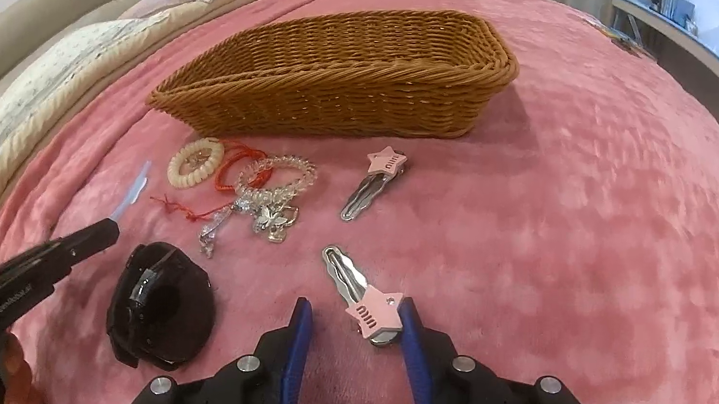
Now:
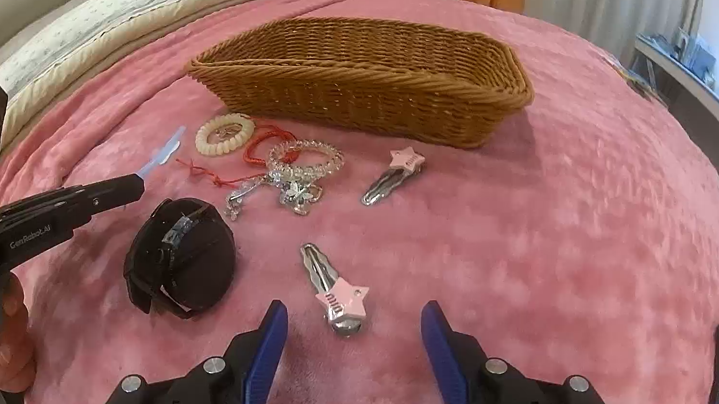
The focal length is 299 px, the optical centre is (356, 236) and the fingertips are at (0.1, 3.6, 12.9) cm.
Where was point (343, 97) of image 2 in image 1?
[309, 103]
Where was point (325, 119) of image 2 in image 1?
[297, 129]
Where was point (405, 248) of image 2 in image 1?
[394, 265]
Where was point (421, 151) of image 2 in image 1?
[401, 149]
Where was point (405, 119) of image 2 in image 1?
[380, 116]
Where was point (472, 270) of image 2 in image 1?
[473, 280]
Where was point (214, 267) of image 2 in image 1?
[192, 314]
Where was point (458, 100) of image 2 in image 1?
[433, 85]
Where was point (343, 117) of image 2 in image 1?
[315, 124]
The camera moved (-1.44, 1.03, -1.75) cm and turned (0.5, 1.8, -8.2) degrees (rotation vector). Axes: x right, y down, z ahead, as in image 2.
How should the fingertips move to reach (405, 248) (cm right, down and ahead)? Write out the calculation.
In image 1: (394, 265)
Lens distortion: small
With the camera's turn undone = (394, 265) rotated by (-0.5, -1.8, 8.2) degrees = (380, 272)
Parallax in x = 380 - 405 = -25 px
Pixels from centre = 380 - 356 = 24 px
Depth = (focal length * move right - pixels from centre * move ahead) / parallax = (299 * (-1.44) - 24 * (-1.75)) / (-25) = (-430.56 - (-42)) / (-25) = -388.56 / (-25) = 15.5 cm
Right of the camera = (x - centre x) * depth / focal length = (405 - 356) * 15.5 / 299 = 2.5 cm
Down from the camera = (y - centre y) * depth / focal length = (248 - 236) * 15.5 / 299 = 0.6 cm
Offset = (right, down, depth) - fingertips = (2.5, 0.6, 15.5) - (0.1, 3.6, 12.9) = (2.4, -3.0, 2.6) cm
Would closing now pinch that exact spot? no
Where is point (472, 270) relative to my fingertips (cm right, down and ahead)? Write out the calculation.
In image 1: (473, 280)
Lens distortion: small
With the camera's turn undone = (473, 280) rotated by (-0.5, -1.8, 8.2) degrees = (455, 298)
Parallax in y = 298 - 270 = 28 px
Pixels from centre = 298 - 236 = 62 px
Depth = (focal length * move down - pixels from centre * move ahead) / parallax = (299 * 1.03 - 62 * (-1.75)) / 28 = (307.97 - (-108.5)) / 28 = 416.47 / 28 = 14.9 cm
Right of the camera ~ 6.1 cm
Down from the camera ~ 1.8 cm
Offset = (right, down, depth) - fingertips = (6.1, 1.8, 14.9) - (0.1, 3.6, 12.9) = (6.0, -1.8, 2.0) cm
Would closing now pinch that exact spot? no
